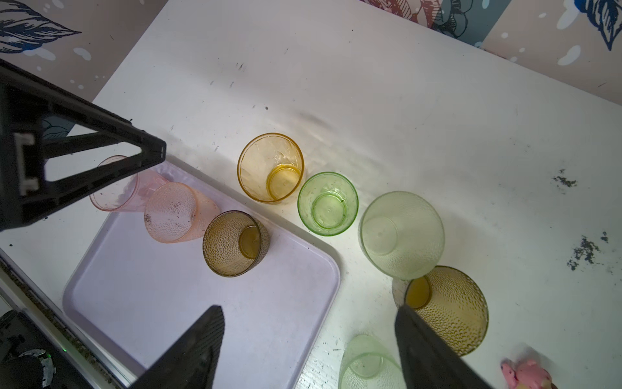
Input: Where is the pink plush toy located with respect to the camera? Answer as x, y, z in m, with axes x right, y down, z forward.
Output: (0.254, 0.203, 0.252)
